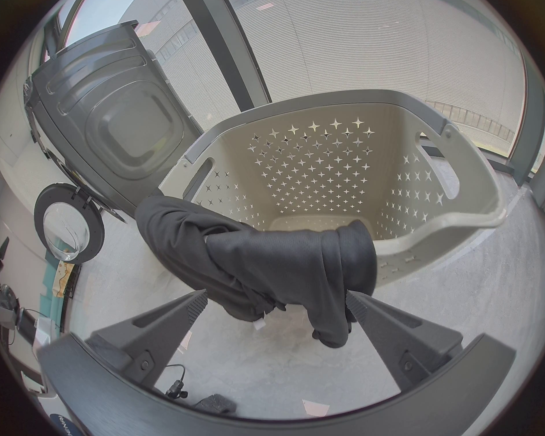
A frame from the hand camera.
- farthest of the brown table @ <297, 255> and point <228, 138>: can't see any brown table
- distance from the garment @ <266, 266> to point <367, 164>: 30.0 cm
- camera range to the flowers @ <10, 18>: not in the image
